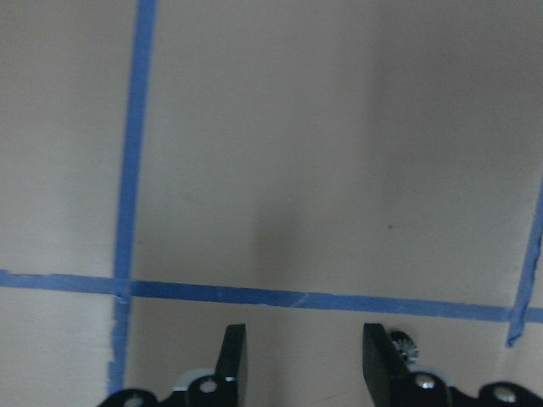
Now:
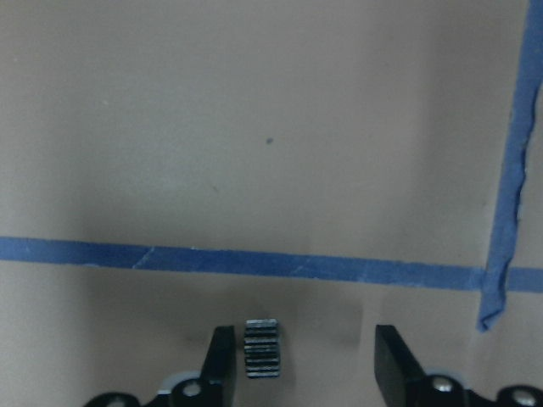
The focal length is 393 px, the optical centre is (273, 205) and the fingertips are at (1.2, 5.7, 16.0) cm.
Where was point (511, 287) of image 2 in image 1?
[527, 320]
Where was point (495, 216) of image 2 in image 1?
[521, 276]
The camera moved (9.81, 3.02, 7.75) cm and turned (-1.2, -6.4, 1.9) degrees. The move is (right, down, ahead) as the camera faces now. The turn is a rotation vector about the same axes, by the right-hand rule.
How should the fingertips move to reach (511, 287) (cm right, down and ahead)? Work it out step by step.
Same point in image 1: (527, 320)
Lens distortion: small
With the camera's turn undone = (527, 320) rotated by (1.2, 6.4, -1.9) degrees = (597, 311)
Shift in x = 597 - 511 = 86 px
Pixels from centre = 597 - 273 = 324 px
Depth = (focal length · move right - pixels from centre · move ahead) / shift = (393 · 9.81 - 324 · 7.75) / 86 = (3855.33 - 2511) / 86 = 1344.33 / 86 = 15.6 cm
Right of the camera = (x - centre x) · depth / focal length = (511 - 273) · 15.6 / 393 = 9.4 cm
Down from the camera = (y - centre y) · depth / focal length = (287 - 205) · 15.6 / 393 = 3.3 cm
Offset = (right, down, depth) - fingertips = (9.4, 3.3, 15.6) - (1.2, 5.7, 16.0) = (8.2, -2.4, -0.4) cm
Between the fingers? no
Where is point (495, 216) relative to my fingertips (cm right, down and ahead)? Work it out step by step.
Same point in image 1: (521, 276)
Lens distortion: small
With the camera's turn undone = (521, 276) rotated by (1.2, 6.4, -1.9) degrees = (589, 263)
Shift in x = 589 - 495 = 94 px
Pixels from centre = 589 - 273 = 316 px
Depth = (focal length · move right - pixels from centre · move ahead) / shift = (393 · 9.81 - 316 · 7.75) / 94 = (3855.33 - 2449) / 94 = 1406.33 / 94 = 15.0 cm
Right of the camera = (x - centre x) · depth / focal length = (495 - 273) · 15.0 / 393 = 8.5 cm
Down from the camera = (y - centre y) · depth / focal length = (216 - 205) · 15.0 / 393 = 0.4 cm
Offset = (right, down, depth) - fingertips = (8.5, 0.4, 15.0) - (1.2, 5.7, 16.0) = (7.3, -5.3, -1.0) cm
Between the fingers? no
